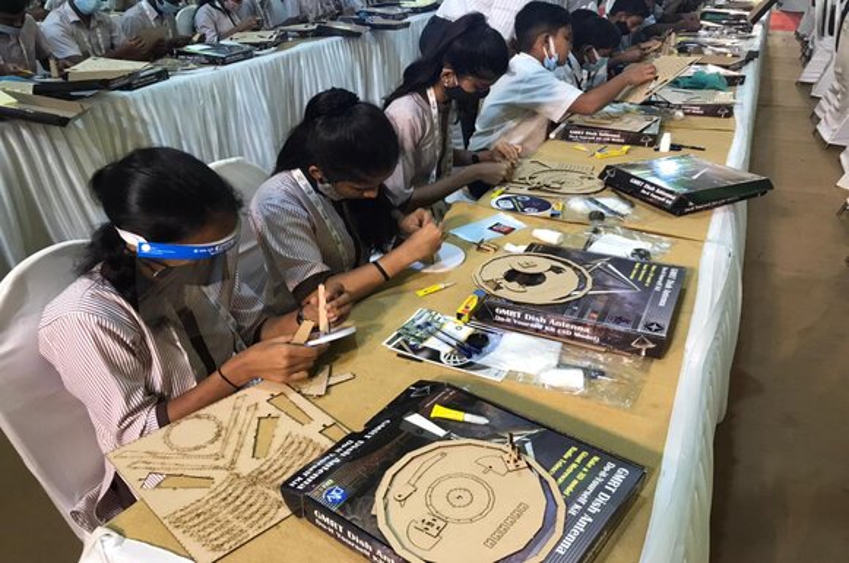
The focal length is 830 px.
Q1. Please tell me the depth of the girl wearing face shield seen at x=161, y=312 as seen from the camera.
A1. 135.7 cm or so.

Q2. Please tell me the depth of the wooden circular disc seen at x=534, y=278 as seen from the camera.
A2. 150.9 cm or so.

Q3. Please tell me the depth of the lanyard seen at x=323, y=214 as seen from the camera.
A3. 172.9 cm or so.

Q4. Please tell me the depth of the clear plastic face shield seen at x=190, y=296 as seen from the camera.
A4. 142.3 cm or so.

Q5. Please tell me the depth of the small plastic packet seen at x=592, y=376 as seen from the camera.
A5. 130.9 cm or so.

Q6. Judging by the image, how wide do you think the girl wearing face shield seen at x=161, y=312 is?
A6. Around 41.9 cm, I'd say.

